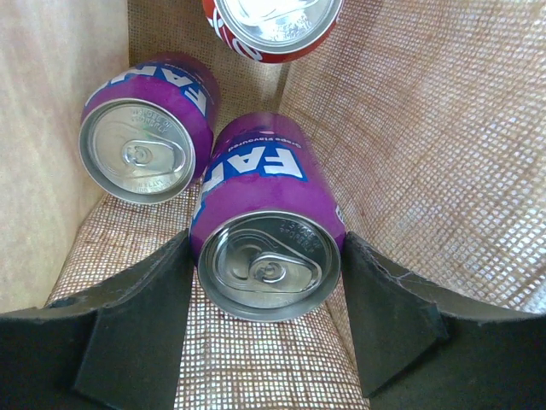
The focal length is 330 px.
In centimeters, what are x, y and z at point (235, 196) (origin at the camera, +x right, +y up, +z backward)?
(-1.4, 0.3, -12.1)

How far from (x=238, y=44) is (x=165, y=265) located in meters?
0.102

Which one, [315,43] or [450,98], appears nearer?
[450,98]

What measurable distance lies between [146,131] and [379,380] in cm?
13.8

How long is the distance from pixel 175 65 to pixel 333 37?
0.321 feet

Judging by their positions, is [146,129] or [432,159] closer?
[432,159]

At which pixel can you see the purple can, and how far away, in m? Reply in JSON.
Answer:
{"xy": [252, 171], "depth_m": 0.130}

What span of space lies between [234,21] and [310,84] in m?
0.095

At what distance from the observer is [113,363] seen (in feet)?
0.225

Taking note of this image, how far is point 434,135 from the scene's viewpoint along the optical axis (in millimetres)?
130

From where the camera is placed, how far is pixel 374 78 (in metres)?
0.171

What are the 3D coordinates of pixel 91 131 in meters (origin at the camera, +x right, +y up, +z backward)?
(-0.084, 0.034, -0.154)

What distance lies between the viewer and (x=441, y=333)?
6.2 cm

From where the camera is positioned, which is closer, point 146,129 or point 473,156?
point 473,156

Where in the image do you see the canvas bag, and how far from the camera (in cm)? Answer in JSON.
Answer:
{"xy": [409, 128], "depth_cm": 14.3}

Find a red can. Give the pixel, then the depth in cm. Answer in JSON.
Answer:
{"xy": [273, 21], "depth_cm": 14.2}

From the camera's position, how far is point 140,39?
23.1 centimetres

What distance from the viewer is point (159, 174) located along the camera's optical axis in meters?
0.169

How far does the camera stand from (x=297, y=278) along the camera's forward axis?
124 mm

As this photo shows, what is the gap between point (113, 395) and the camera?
7.3 centimetres
